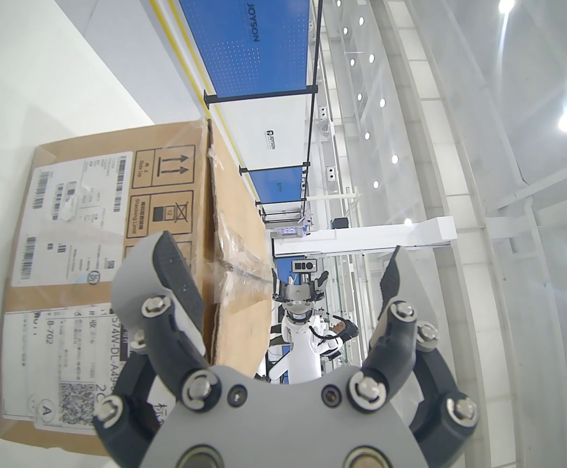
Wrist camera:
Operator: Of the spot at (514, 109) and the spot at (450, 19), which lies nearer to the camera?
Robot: spot at (514, 109)
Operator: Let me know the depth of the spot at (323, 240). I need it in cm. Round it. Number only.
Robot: 573
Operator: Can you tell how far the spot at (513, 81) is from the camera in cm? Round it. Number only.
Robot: 337
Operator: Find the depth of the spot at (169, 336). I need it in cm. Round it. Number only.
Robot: 7
